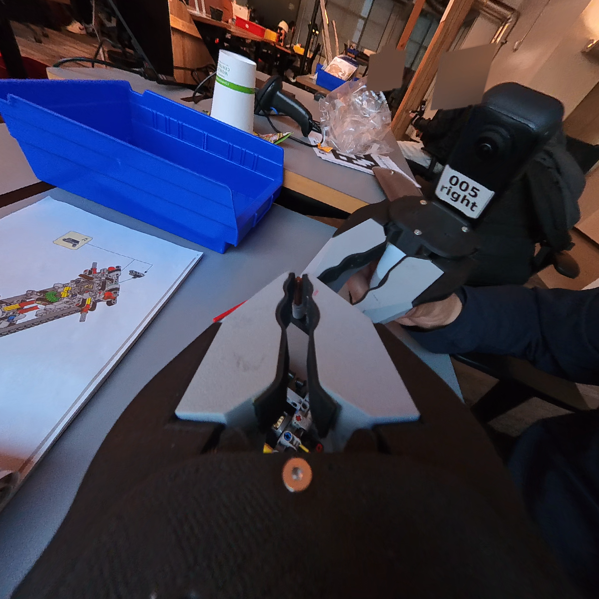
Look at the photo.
Q: Could you check if point (42, 32) is closer to the camera than 200 cm?
A: Nope
Q: Of point (59, 348) and the blue bin seen at (136, 152), is the latter farther from the camera?
A: Yep
Q: Estimate the distance between the camera and point (218, 42). [centimeters]
A: 312.6
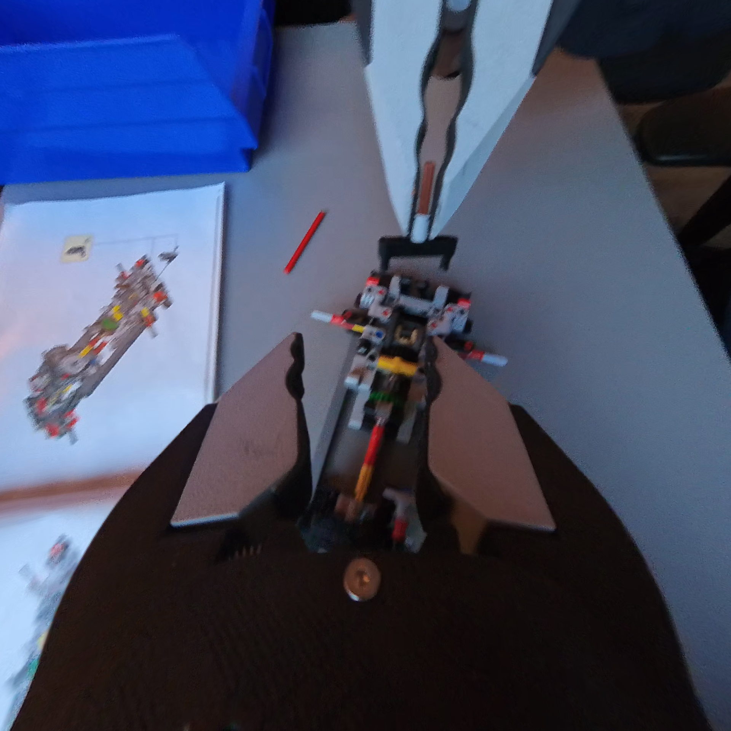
Q: Could you check if the brick chassis seen at (399, 355) is closer to the camera than 10 cm?
A: Nope
Q: Of the brown axle seen at (426, 185) and point (311, 209), is the latter farther from the camera?
A: Yep
Q: Estimate the distance between the camera and point (497, 43). [centimeters]
A: 11.0
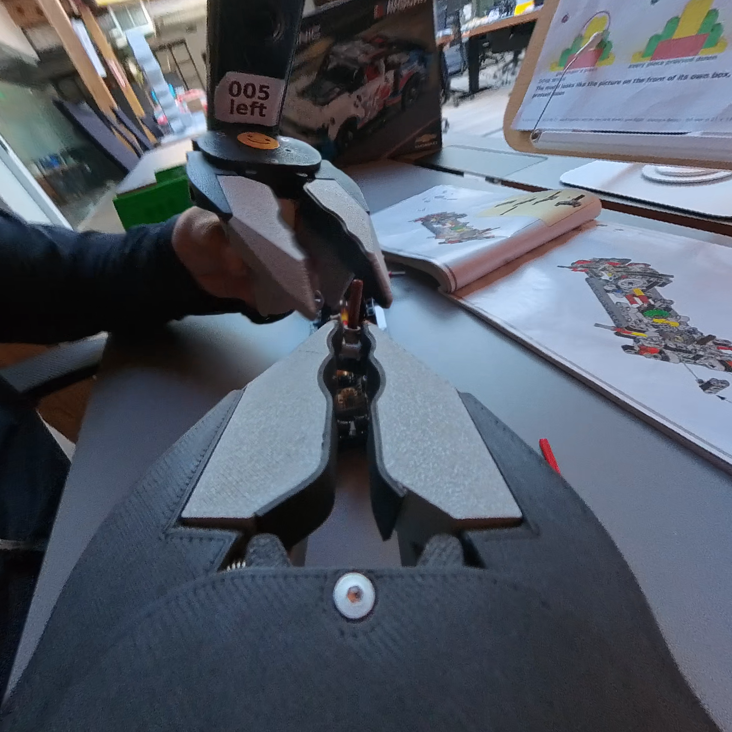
Q: Could you check if the brown axle pin seen at (355, 299) is closer to the camera than 10 cm?
A: Nope
Q: Of point (358, 117) and point (549, 503), is the latter farther from the camera?
A: Nope
Q: Estimate the distance between the camera and point (707, 163). [centimeters]
A: 29.0
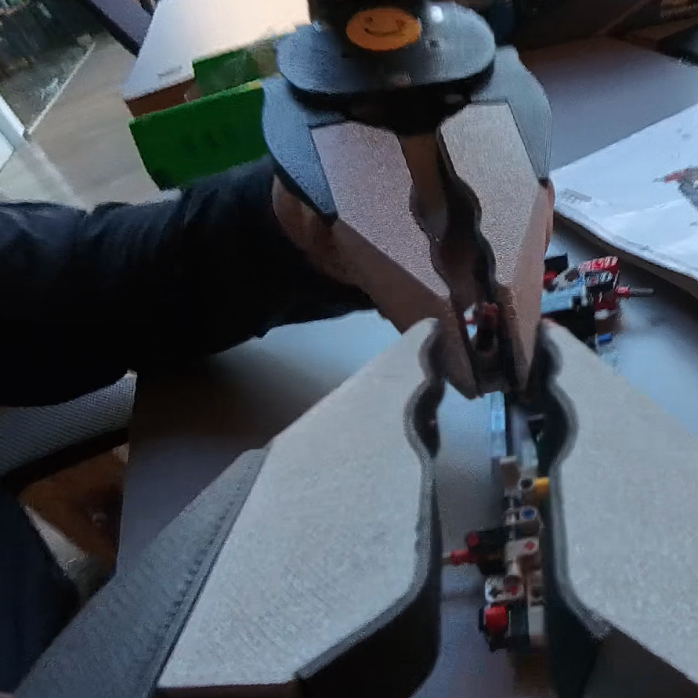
Q: Could you check if the assembly seen at (518, 548) is closer to the camera than 39 cm?
A: Yep
Q: Of point (465, 69) and point (558, 542), is the latter farther from the camera?
A: Nope
Q: Estimate the distance between the camera and point (164, 34). [centimeters]
A: 134.9
